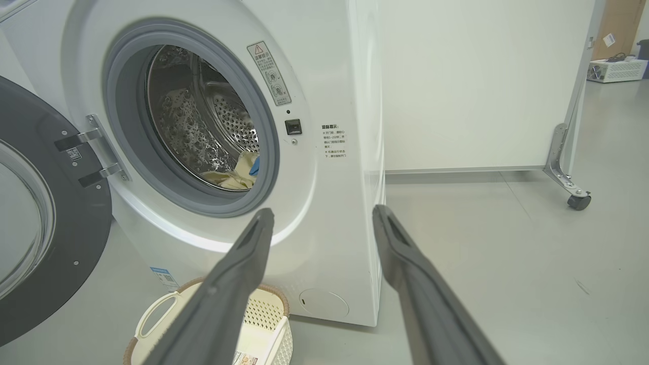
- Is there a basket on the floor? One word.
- Yes
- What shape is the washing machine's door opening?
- Round
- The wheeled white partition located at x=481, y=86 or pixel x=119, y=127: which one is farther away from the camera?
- the wheeled white partition located at x=481, y=86
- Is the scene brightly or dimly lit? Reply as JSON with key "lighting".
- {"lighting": "bright"}
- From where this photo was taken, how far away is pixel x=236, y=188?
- 59.8 cm
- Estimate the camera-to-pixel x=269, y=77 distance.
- 33.7 cm
